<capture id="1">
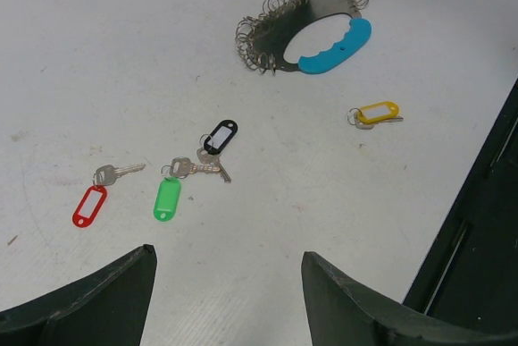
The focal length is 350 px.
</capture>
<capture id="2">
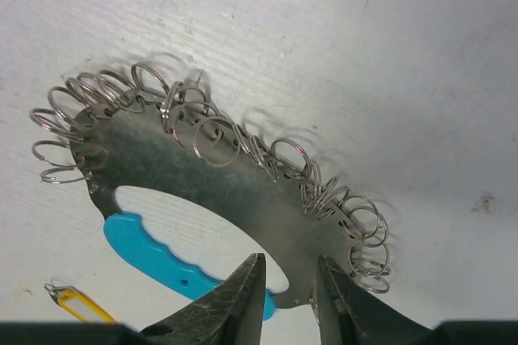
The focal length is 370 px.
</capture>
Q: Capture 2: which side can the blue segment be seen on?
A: left
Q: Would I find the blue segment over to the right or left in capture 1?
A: right
